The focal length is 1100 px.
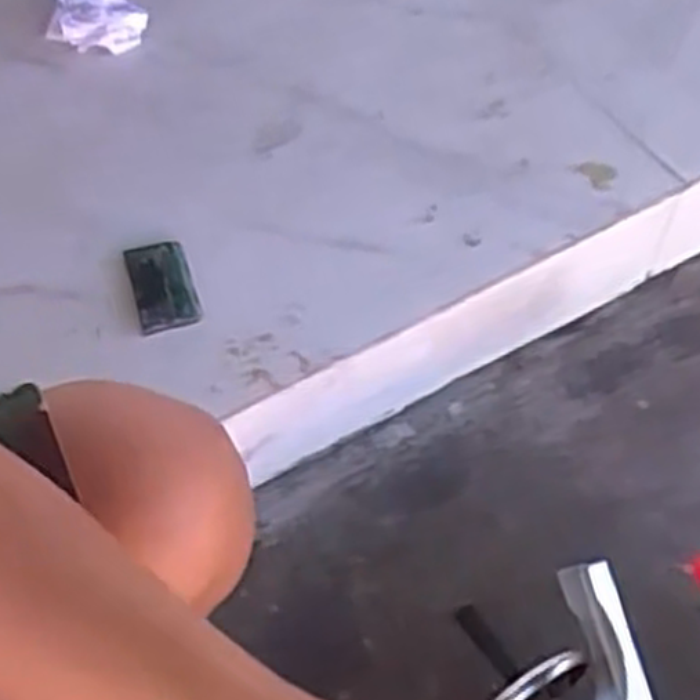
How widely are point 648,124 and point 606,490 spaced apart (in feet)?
1.153

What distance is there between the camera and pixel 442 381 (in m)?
1.041

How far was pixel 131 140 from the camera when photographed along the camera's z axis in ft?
3.404

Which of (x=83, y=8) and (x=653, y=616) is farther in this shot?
(x=83, y=8)

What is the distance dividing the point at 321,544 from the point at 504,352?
0.856 ft

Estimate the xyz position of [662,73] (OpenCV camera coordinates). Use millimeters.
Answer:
(305, -272, 1136)

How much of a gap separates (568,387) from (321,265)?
0.280 metres

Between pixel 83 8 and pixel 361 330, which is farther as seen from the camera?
pixel 83 8

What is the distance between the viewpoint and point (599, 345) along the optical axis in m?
1.103

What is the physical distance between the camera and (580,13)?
1.197 meters

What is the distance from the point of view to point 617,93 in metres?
1.117

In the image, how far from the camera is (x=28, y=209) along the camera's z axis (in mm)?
982

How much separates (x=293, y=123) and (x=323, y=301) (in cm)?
22.6

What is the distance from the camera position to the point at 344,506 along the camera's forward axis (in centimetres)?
98.8

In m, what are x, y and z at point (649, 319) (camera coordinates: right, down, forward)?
(0.292, -0.029, 1.124)

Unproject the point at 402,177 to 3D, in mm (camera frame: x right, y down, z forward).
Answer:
(46, -156, 1017)

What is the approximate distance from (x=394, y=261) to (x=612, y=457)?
0.276 meters

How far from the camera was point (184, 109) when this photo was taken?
1071 millimetres

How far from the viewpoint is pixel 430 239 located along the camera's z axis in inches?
38.54

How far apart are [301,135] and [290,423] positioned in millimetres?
290
